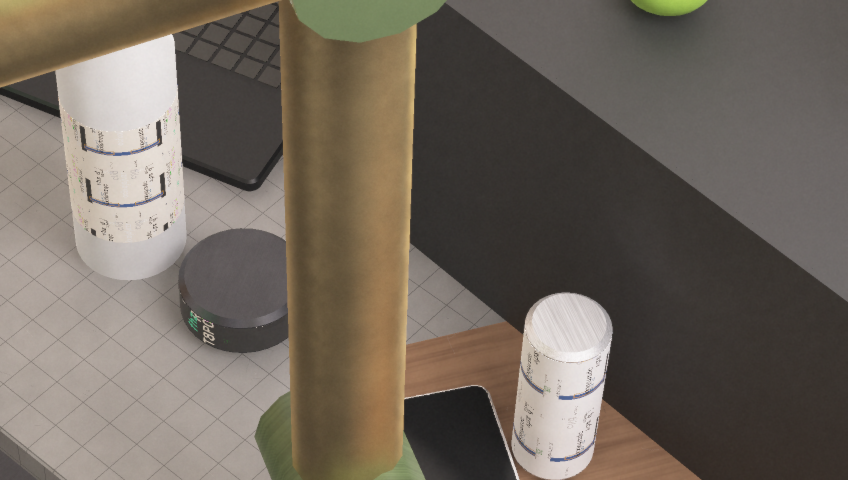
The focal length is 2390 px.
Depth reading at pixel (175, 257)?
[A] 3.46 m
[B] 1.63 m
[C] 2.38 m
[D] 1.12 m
B
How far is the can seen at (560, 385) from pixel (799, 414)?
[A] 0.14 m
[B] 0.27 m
A
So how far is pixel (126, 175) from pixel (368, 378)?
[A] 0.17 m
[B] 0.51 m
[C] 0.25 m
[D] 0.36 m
D
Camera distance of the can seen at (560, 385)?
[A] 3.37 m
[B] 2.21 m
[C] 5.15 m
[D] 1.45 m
D
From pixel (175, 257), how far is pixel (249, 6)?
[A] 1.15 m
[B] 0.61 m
B
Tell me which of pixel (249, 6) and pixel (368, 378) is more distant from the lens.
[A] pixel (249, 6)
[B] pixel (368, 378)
B
